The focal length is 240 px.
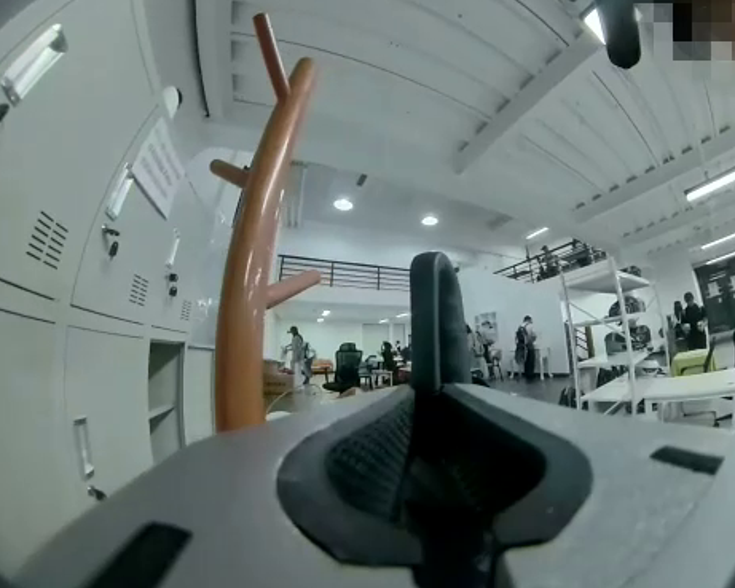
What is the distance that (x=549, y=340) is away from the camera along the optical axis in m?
4.381

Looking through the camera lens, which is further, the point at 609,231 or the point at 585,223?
the point at 609,231

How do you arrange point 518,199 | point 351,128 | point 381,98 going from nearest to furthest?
point 381,98, point 351,128, point 518,199

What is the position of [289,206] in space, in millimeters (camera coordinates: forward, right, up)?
(5929, -2041, 2175)

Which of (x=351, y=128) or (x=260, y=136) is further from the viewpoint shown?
(x=351, y=128)

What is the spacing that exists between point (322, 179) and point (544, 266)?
18.865 ft

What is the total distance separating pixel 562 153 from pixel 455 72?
4.177ft

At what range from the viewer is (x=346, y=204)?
5.491 metres

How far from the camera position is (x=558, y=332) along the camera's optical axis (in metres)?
4.261

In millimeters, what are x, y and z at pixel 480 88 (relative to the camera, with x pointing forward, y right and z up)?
(1103, 666, 1323)

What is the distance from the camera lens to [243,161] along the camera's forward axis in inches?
89.13

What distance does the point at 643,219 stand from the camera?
204.5 cm

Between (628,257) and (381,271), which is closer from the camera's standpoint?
(628,257)

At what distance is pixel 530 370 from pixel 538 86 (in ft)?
17.433

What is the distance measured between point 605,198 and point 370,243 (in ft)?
16.849

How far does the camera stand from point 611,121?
3.185 feet

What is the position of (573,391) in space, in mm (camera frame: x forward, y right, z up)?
(2024, 2225, -1183)

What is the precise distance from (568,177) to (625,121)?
0.835 m

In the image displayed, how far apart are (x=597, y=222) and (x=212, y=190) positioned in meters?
4.448

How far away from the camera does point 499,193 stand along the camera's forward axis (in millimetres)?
1920

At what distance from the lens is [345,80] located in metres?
1.193

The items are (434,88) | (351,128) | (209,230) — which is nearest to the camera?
(209,230)

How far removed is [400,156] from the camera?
165.7 cm
